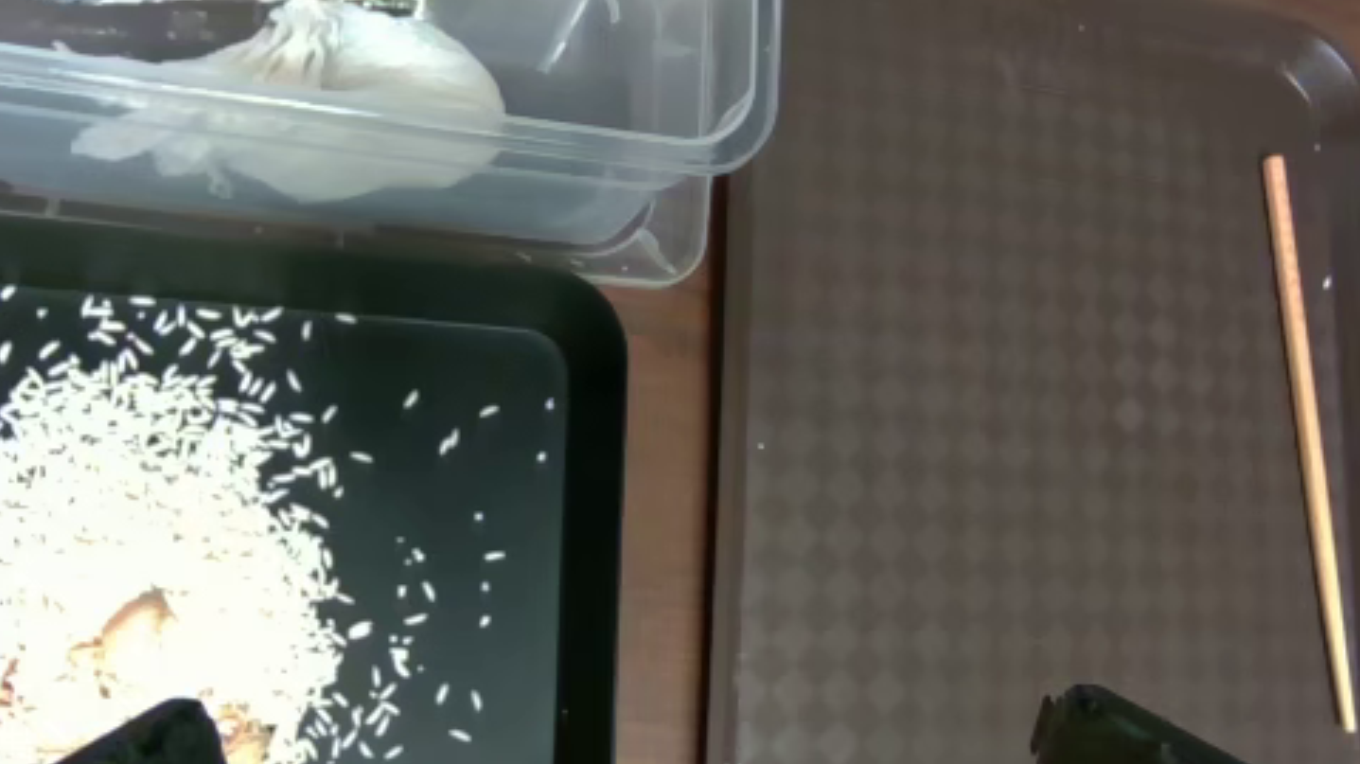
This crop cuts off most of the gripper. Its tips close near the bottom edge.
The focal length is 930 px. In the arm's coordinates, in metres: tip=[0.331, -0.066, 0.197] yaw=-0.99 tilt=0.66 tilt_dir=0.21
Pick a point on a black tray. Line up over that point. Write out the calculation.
Black tray: at (475, 333)
Spot straight below the gripper: (443, 617)
Offset right in the image ≈ 0.007 m
Offset up in the image ≈ 0.091 m
Image right, in the arm's axes = (cos(yaw), sin(yaw)) = (cos(-0.99), sin(-0.99)) = (0.549, -0.836)
Image up, in the arm's axes = (-sin(yaw), cos(yaw)) = (0.836, 0.549)
Move = offset right × image right + offset up × image up = 0.007 × (0.549, -0.836) + 0.091 × (0.836, 0.549) = (0.080, 0.044) m
Goal = tip + move = (0.331, -0.066) + (0.080, 0.044) = (0.411, -0.022) m
Length of the move = √(0.080² + 0.044²) = 0.091 m
Lined up to begin with (within 0.02 m)? 0.091 ≥ 0.02, so no
